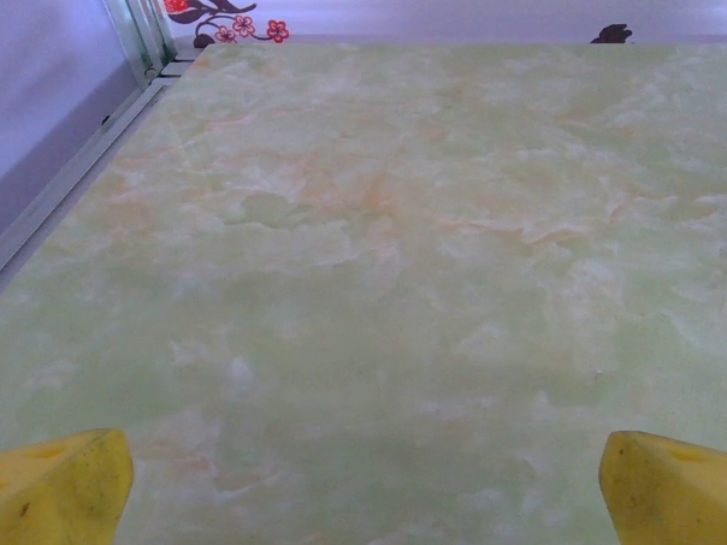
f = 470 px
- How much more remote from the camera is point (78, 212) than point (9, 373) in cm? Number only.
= 7.0
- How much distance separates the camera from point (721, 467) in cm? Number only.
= 7.3
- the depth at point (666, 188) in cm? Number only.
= 24.9
